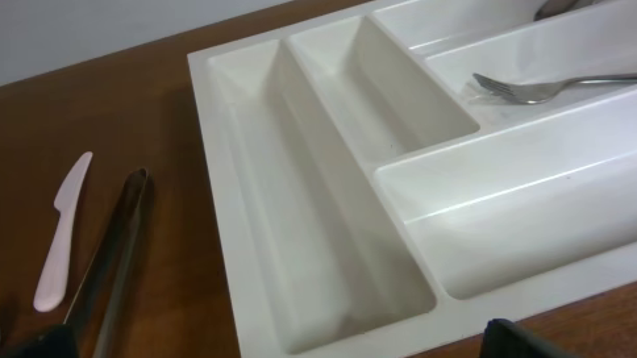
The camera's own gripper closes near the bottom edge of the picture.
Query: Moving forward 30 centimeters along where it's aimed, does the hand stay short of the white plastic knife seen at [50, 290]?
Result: No.
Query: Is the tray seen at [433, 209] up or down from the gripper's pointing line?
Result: In the end effector's frame, the vertical direction toward the tray seen at [433, 209] is down.
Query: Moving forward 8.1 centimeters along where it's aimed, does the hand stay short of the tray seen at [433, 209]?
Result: Yes.
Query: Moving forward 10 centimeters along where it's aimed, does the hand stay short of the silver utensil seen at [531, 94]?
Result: Yes.
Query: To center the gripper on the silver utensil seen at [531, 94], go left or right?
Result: Right for the silver utensil seen at [531, 94].
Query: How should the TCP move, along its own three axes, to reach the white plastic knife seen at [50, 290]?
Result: The hand-frame displacement from the fingertips to the white plastic knife seen at [50, 290] is 15.9 centimeters to the left, 11.6 centimeters down and 16.2 centimeters forward.
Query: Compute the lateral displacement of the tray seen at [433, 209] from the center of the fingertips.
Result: Should be 9.9 centimeters to the right.
